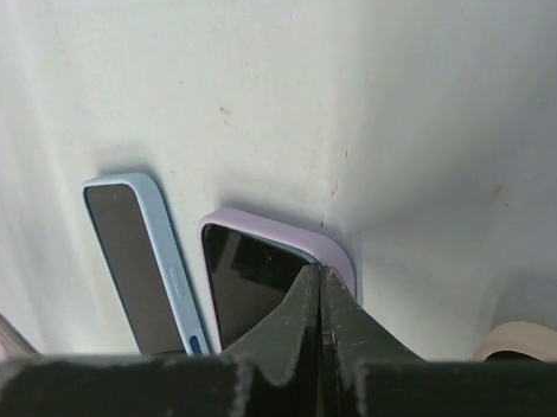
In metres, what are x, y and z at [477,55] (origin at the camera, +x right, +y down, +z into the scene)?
(0.046, -0.036, 0.105)

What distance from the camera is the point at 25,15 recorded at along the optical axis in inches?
11.31

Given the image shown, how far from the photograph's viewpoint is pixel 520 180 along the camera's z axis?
0.347ft

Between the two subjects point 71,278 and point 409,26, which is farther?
point 71,278

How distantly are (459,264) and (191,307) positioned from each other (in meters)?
0.16

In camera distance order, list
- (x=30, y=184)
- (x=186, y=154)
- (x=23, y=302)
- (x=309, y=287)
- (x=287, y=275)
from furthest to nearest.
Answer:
(x=23, y=302) > (x=30, y=184) > (x=186, y=154) > (x=287, y=275) > (x=309, y=287)

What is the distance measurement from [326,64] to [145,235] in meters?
0.14

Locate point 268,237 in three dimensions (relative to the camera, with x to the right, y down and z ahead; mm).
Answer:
(-3, 10, 168)

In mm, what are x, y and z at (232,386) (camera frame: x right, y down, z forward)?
(-3, 13, 34)

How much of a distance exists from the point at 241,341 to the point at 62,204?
0.999 ft

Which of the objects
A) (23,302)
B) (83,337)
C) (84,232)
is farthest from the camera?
(23,302)

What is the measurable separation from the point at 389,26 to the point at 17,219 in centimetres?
43.9

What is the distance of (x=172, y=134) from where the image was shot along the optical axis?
0.21 meters

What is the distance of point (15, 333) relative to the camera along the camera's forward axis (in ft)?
2.30

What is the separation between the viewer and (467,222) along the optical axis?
0.12 metres

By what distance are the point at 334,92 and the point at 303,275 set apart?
0.06m

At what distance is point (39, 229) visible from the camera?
41.4 centimetres

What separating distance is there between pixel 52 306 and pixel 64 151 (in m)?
0.23

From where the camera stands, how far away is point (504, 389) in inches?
1.23

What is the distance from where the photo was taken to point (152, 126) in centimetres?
22.3

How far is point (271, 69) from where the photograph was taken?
0.15 metres

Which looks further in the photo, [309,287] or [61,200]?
[61,200]

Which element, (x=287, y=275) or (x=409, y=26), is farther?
(x=287, y=275)
